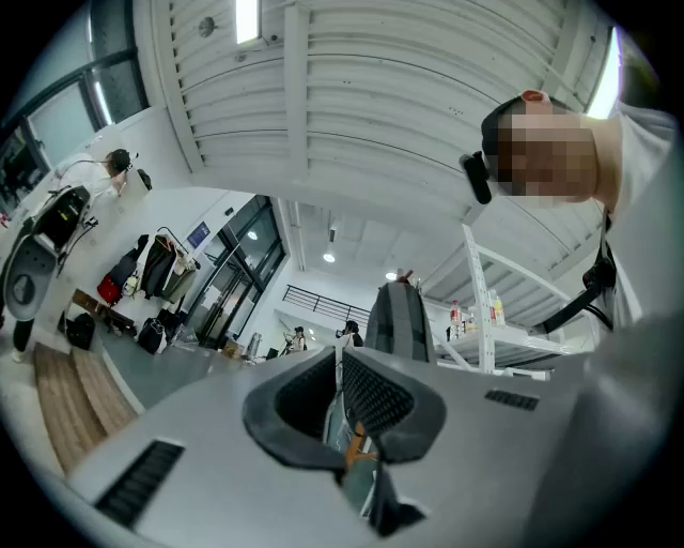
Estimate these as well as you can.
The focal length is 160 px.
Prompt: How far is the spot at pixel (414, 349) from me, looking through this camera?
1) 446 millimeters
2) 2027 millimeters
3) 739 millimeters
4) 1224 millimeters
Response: 1

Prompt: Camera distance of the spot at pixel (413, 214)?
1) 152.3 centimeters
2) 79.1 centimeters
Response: 1

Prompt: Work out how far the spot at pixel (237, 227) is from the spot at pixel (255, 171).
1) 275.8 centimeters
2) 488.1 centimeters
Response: 1

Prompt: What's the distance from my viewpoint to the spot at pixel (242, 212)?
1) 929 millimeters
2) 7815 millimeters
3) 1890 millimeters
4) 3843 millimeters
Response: 4

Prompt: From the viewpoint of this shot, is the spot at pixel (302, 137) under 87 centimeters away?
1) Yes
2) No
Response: 2

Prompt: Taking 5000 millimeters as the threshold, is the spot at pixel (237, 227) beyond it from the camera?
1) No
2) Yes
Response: 1

